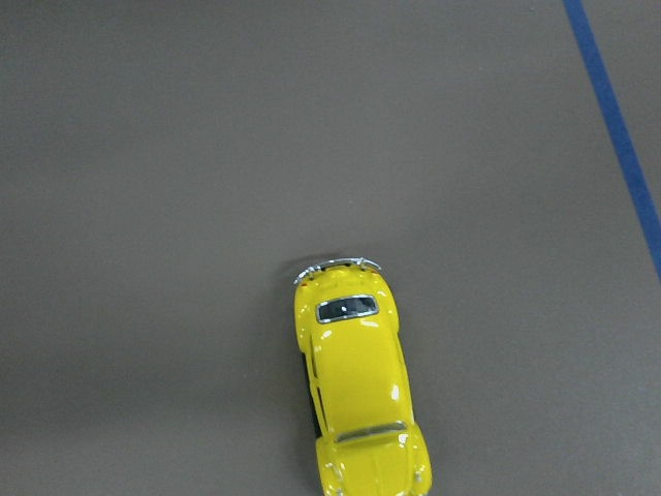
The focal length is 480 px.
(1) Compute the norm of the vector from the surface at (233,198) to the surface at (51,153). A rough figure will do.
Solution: 4in
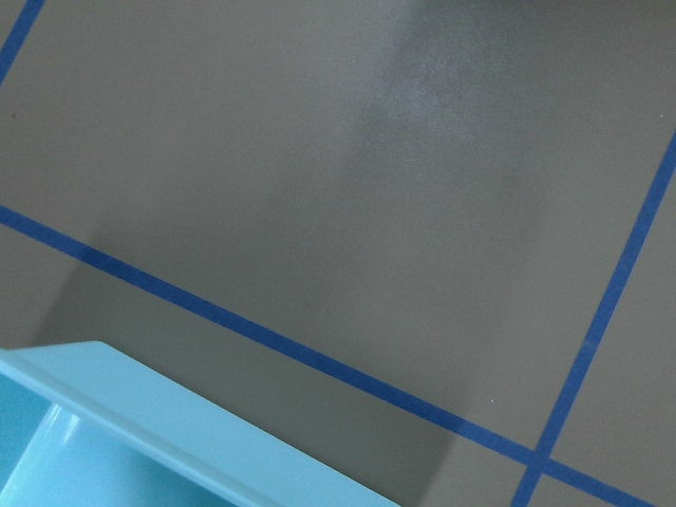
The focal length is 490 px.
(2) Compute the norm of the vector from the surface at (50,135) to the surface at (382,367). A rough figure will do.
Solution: 10in
